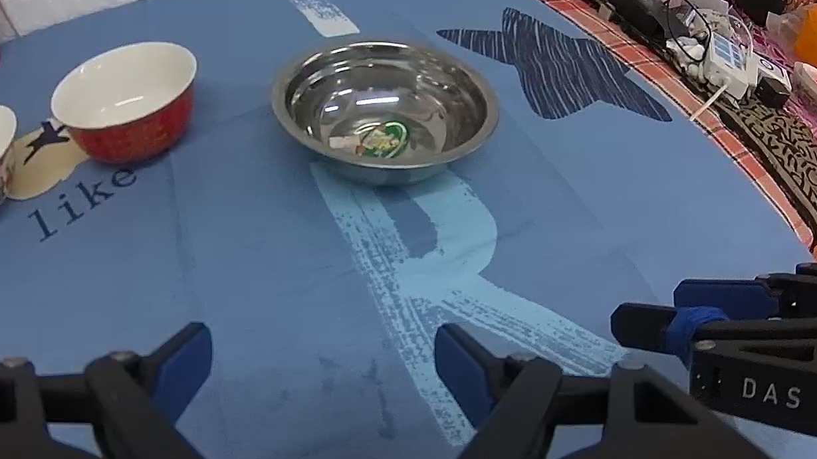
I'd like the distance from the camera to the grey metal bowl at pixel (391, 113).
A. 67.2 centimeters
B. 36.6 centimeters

B. 36.6 centimeters

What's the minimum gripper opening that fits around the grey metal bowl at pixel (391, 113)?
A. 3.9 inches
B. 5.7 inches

B. 5.7 inches

